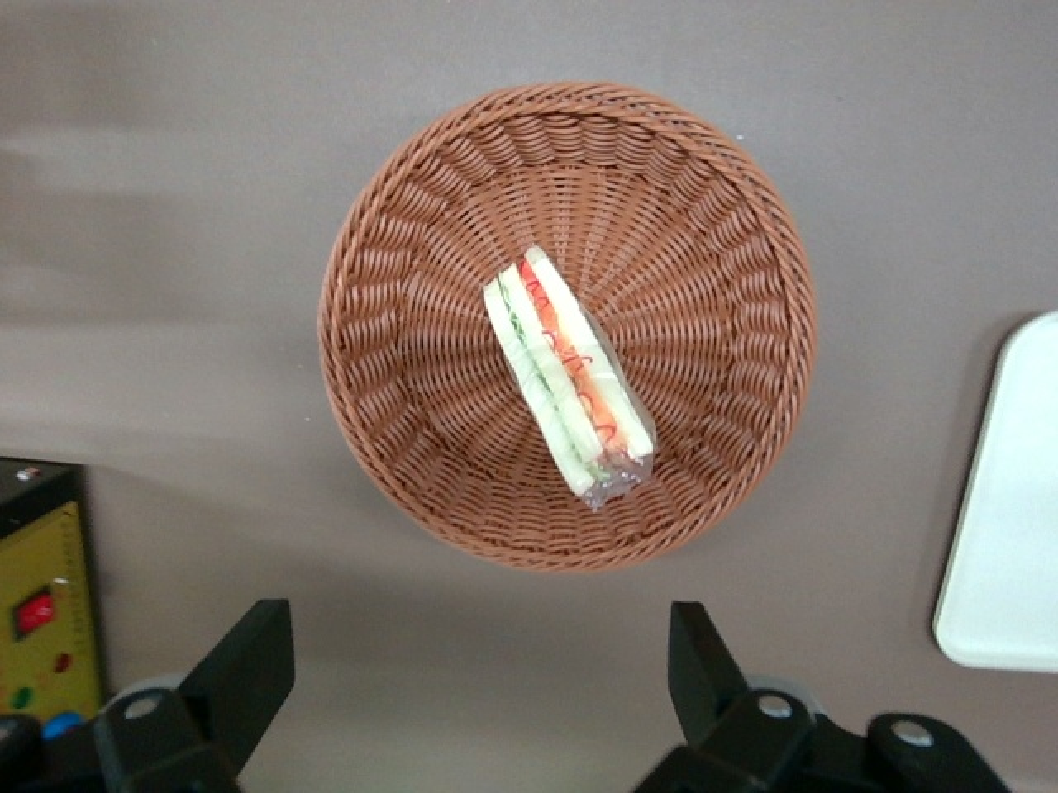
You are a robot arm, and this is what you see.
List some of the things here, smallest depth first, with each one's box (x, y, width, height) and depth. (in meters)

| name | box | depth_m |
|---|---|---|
| wrapped sandwich | [484, 246, 171, 263] | 0.326 |
| brown wicker basket | [319, 83, 496, 487] | 0.401 |
| yellow black control box | [0, 458, 104, 279] | 0.451 |
| white plastic tray | [934, 312, 124, 360] | 0.470 |

